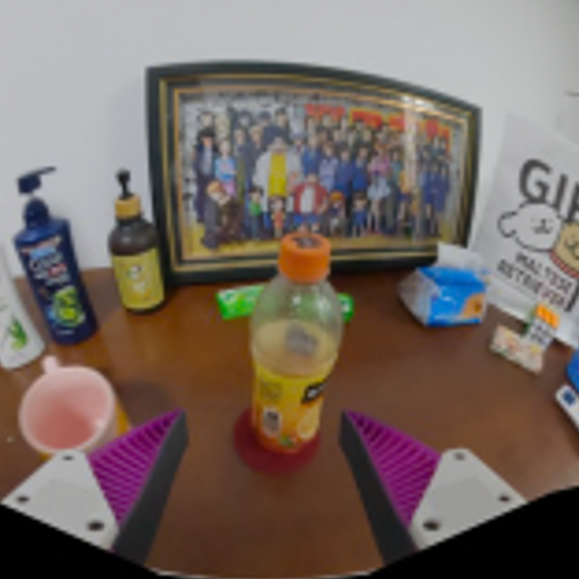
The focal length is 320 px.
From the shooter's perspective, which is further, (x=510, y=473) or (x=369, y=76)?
(x=369, y=76)

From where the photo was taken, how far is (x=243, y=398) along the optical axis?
0.35 meters

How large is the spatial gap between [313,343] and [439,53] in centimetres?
65.0

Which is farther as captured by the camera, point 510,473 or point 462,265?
point 462,265

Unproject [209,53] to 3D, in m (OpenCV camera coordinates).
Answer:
(-0.118, -0.375, 0.401)

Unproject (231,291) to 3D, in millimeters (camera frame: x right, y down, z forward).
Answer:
(-85, 3, 476)

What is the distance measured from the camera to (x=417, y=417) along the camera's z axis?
1.100 ft

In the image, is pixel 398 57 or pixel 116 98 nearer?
pixel 116 98

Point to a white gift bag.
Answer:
[554,243]

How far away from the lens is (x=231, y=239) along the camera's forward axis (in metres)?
0.51

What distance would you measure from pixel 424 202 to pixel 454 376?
34.0cm

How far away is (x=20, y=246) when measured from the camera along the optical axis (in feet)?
0.92

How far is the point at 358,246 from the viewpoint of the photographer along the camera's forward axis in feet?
1.88

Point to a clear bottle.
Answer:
(295, 350)

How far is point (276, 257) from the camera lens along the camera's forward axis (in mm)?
545

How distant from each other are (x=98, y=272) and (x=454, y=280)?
61.8cm

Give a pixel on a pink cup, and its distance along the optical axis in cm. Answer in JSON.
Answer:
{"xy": [68, 410], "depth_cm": 24.2}

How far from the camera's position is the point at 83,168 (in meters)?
0.45

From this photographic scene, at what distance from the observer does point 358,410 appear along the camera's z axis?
0.35 m

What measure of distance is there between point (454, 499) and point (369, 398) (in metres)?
0.30

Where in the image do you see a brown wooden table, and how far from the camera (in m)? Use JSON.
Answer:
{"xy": [480, 436], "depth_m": 0.306}
